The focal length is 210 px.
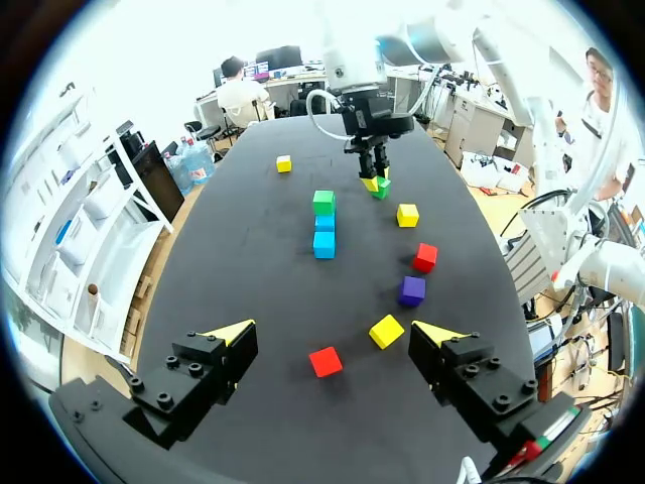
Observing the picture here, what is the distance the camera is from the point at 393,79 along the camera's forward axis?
202.4 centimetres

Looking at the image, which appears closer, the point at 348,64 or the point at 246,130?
the point at 348,64

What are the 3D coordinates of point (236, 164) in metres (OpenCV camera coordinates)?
(-0.277, -0.237, 0.537)

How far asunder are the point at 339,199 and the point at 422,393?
1.211ft

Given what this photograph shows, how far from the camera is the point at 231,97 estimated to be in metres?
1.477

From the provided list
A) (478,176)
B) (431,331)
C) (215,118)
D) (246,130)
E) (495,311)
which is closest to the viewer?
(431,331)

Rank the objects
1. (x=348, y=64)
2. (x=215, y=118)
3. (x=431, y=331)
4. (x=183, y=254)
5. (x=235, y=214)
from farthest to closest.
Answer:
(x=215, y=118), (x=235, y=214), (x=183, y=254), (x=348, y=64), (x=431, y=331)

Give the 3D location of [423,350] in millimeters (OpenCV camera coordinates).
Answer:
(43, 48, 84)

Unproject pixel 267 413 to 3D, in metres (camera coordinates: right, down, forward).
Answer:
(-0.082, 0.211, 0.197)

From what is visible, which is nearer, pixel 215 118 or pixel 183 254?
pixel 183 254

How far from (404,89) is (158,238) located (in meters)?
3.293

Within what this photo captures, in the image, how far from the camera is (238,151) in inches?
23.25

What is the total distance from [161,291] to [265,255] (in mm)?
229

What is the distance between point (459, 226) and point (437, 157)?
270 mm

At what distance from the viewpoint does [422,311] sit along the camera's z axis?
276 mm

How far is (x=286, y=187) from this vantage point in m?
0.453

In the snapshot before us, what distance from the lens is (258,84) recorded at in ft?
5.089

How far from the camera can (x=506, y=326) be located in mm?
240

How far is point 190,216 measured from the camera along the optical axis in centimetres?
41.9

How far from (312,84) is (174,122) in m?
1.723

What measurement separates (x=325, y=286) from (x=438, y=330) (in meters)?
0.228

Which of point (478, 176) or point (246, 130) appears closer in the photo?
point (246, 130)

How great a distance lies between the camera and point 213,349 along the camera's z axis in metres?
0.064
